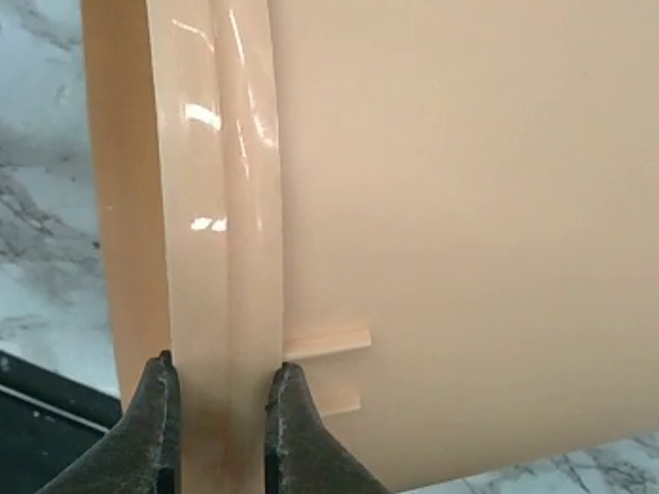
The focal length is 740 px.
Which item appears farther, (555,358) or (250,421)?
(555,358)

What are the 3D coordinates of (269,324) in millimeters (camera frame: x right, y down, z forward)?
(-11, 14, 135)

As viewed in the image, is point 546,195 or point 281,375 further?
point 546,195

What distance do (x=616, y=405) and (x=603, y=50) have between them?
8.7cm

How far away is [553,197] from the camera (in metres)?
0.159

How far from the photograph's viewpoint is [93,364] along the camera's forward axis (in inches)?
15.58

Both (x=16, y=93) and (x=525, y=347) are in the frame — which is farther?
(x=16, y=93)

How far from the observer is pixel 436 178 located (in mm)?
148

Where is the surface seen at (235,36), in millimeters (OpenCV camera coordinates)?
(-16, -36, 130)

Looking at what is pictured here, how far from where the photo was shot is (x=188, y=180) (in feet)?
0.429

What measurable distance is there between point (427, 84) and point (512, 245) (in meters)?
0.038

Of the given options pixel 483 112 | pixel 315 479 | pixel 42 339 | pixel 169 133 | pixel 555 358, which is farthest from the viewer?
pixel 42 339

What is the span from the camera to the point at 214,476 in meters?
0.141

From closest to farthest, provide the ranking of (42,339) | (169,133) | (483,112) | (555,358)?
(169,133) → (483,112) → (555,358) → (42,339)

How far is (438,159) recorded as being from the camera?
0.486 feet

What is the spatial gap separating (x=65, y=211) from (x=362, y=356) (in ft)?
0.968

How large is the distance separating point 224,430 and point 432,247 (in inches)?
2.15

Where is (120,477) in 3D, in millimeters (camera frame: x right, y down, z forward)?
(-25, 28, 86)

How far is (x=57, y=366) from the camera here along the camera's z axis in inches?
15.55

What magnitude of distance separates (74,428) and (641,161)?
0.330 metres

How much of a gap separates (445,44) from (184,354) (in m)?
0.079

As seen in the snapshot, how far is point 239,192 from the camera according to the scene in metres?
0.131

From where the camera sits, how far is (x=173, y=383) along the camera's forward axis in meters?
0.127
